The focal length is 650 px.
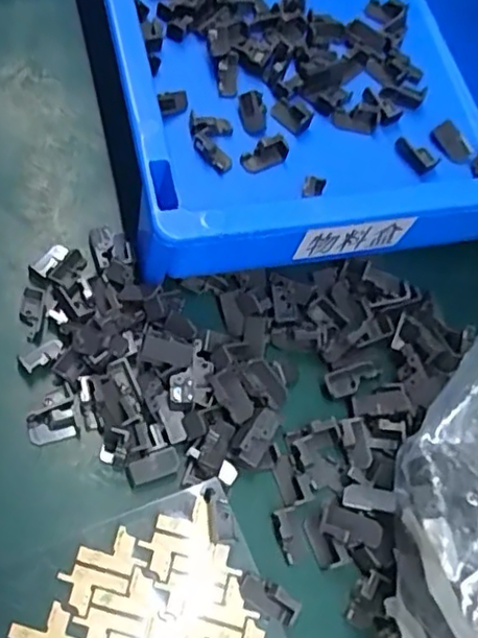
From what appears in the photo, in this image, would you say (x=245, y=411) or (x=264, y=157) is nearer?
(x=245, y=411)

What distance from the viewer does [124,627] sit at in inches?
9.48

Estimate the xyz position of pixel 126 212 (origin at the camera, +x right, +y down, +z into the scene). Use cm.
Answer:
(-5.8, -5.3, 32.2)

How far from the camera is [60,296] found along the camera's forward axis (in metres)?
0.285

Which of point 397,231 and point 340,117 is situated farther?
point 340,117

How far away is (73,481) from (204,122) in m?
0.185

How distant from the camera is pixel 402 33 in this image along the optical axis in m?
0.388

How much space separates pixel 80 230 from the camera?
309 mm

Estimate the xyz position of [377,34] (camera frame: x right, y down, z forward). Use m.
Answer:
(0.071, -0.153, 0.376)

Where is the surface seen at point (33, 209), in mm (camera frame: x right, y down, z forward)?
(-103, -54, 311)

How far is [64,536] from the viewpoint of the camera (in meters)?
0.247

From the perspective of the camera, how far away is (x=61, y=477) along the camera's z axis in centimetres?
25.9

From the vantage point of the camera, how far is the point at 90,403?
0.271 meters

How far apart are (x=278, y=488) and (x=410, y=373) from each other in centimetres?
7.8

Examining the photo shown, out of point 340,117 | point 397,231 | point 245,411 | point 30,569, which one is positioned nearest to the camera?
point 30,569

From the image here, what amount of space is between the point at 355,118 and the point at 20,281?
0.627ft

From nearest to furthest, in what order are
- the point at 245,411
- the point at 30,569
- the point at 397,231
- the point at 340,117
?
1. the point at 30,569
2. the point at 245,411
3. the point at 397,231
4. the point at 340,117

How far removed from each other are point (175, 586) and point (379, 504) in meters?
0.088

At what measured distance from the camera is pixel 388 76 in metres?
0.367

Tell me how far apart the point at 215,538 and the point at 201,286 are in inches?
4.53

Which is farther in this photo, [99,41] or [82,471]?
[99,41]

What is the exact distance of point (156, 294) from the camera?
0.284 meters

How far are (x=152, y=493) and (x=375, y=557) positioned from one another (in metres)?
0.090
